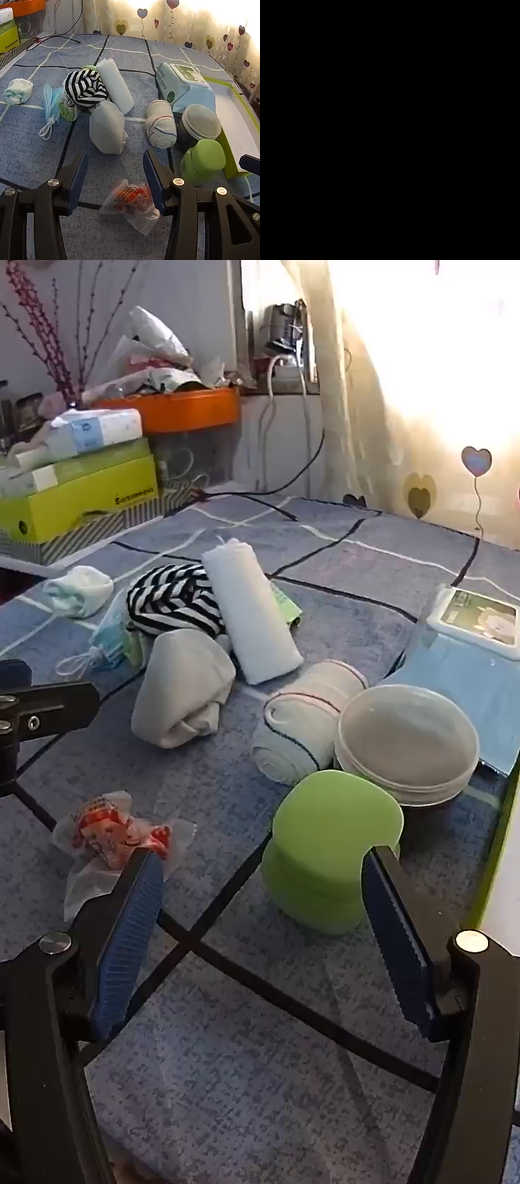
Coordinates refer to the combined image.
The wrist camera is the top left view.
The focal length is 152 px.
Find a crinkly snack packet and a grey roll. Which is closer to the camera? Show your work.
Crinkly snack packet: at (132, 202), depth ≈ 14.9 cm
Grey roll: at (108, 129), depth ≈ 20.5 cm
Comparison: 14.9 < 20.5
Closer to the camera: crinkly snack packet
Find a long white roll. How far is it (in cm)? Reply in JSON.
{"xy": [115, 83], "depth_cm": 24.9}
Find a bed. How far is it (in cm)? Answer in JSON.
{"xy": [16, 153], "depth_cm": 20.1}
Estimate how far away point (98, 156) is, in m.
0.216
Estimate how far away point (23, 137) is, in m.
0.224
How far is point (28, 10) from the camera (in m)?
0.457
